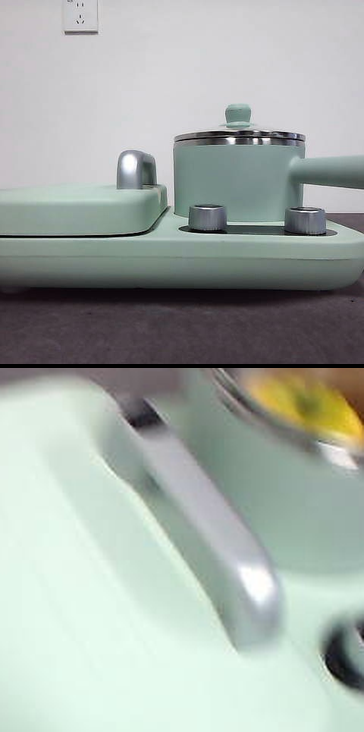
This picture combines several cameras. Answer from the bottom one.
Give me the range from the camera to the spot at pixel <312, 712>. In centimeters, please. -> Around 32.7 centimeters.
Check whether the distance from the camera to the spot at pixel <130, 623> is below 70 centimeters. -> Yes.
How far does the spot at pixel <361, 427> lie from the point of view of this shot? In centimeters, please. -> Around 41.7 centimeters.
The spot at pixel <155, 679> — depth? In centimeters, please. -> Around 32.7 centimeters.
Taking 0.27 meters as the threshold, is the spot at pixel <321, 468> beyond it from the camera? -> Yes.
